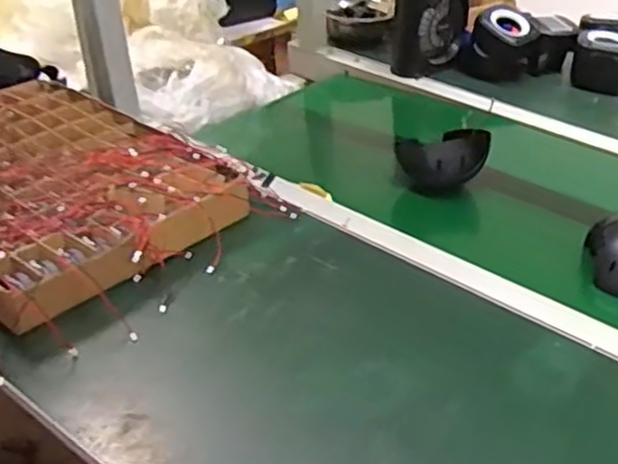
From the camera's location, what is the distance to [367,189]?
4.935 ft

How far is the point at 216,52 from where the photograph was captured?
50.69 inches

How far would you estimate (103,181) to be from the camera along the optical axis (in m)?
0.93

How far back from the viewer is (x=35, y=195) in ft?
2.99

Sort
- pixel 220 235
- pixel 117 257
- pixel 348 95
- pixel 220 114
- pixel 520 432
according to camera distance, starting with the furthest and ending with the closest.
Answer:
pixel 348 95 → pixel 220 114 → pixel 220 235 → pixel 117 257 → pixel 520 432

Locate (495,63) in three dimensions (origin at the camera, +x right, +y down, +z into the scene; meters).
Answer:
(0.358, -0.320, 1.320)

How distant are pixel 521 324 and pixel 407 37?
2.326 ft

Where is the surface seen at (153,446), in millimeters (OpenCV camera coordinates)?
(-135, 190, 637)

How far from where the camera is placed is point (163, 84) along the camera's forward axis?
1311 millimetres

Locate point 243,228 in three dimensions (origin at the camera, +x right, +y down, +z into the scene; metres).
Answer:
(-0.078, -0.003, 0.899)

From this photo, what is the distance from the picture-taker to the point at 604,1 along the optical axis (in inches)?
60.26

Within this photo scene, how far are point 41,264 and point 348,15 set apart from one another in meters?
0.93

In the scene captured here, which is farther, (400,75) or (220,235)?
(400,75)

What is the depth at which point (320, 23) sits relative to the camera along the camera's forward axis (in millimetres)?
1404

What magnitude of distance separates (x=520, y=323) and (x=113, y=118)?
0.68 metres

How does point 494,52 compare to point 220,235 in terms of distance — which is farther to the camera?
point 494,52

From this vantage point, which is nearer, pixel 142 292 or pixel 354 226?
pixel 142 292

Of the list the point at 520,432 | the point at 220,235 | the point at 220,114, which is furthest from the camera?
the point at 220,114

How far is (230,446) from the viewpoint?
631 mm

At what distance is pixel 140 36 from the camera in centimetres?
129.7

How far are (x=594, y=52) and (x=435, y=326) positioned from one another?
2.466ft

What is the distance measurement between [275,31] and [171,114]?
1.245ft

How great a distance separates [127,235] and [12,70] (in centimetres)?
62.8
